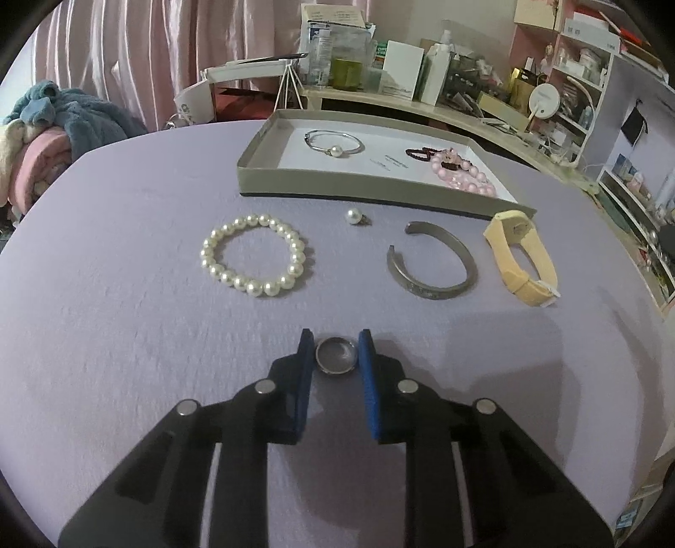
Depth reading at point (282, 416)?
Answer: ~7.0 centimeters
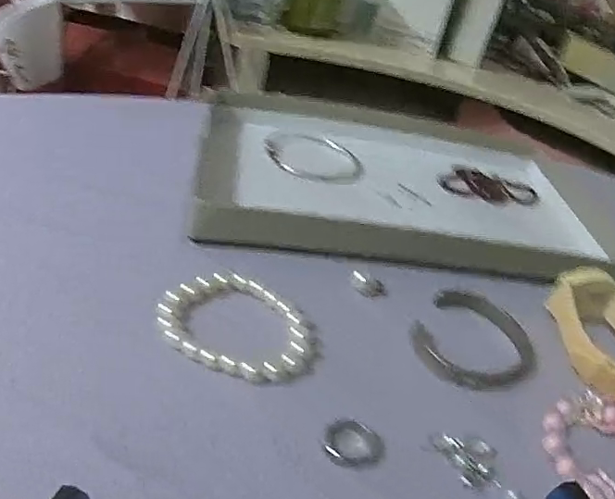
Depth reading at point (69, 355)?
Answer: ~23.4 centimeters
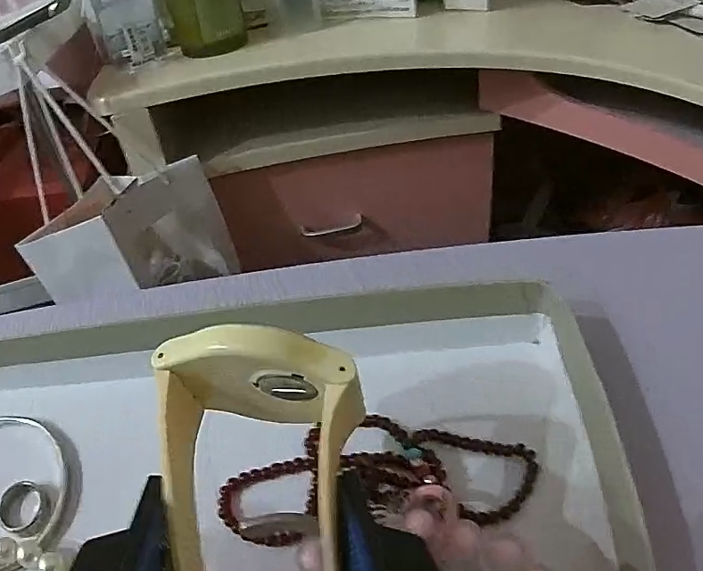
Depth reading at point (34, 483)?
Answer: ~16.6 centimeters
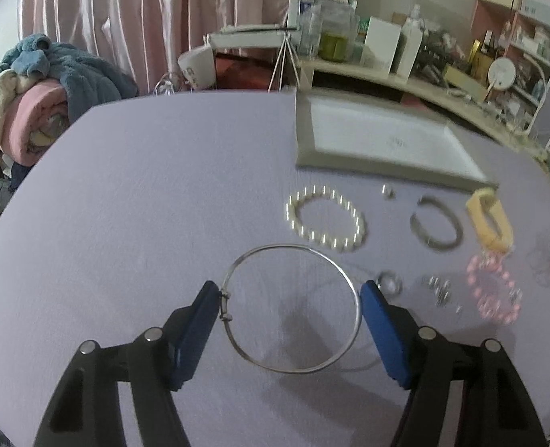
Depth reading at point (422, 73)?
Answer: ~72.0 centimeters
